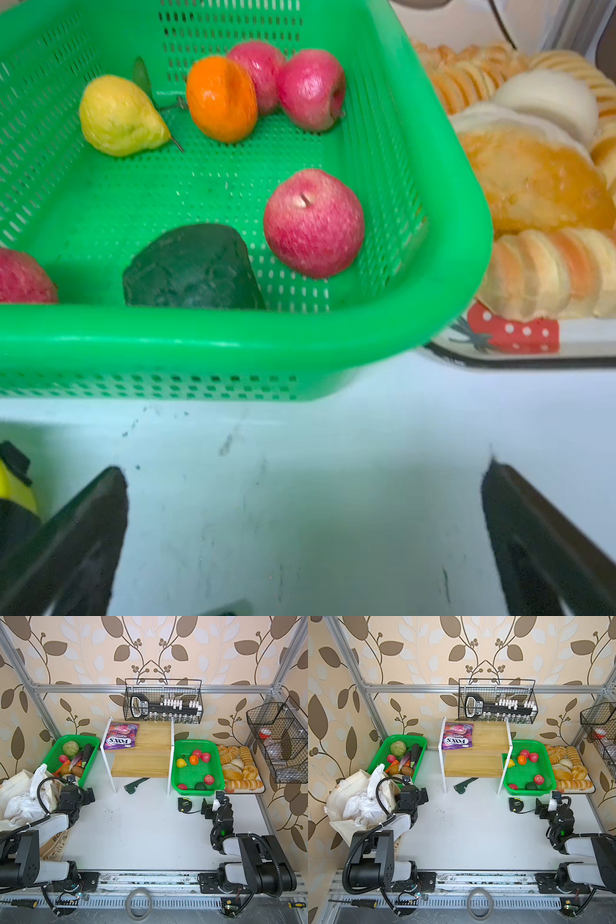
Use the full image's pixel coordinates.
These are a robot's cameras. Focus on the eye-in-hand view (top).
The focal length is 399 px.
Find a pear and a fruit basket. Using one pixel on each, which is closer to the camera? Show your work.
Pear: pixel (121, 113), depth ≈ 29.1 cm
Fruit basket: pixel (91, 341), depth ≈ 10.0 cm
Depths: 10.0 < 29.1
Closer to the camera: fruit basket
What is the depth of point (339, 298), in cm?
22.9
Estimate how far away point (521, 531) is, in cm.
7.6
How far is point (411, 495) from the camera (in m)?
0.166
